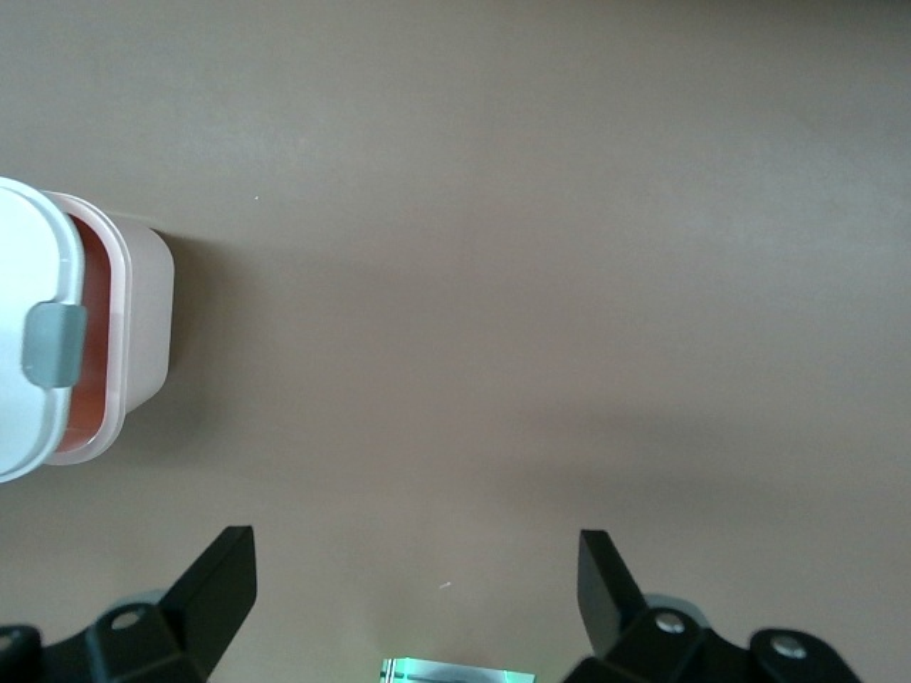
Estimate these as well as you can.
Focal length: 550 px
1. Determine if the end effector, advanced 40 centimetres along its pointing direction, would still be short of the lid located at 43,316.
No.
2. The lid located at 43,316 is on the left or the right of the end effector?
left
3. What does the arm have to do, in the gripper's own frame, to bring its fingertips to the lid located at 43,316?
Left 31.5 centimetres, up 5.0 centimetres, forward 27.8 centimetres.
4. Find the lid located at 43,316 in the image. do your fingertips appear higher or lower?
Lower.
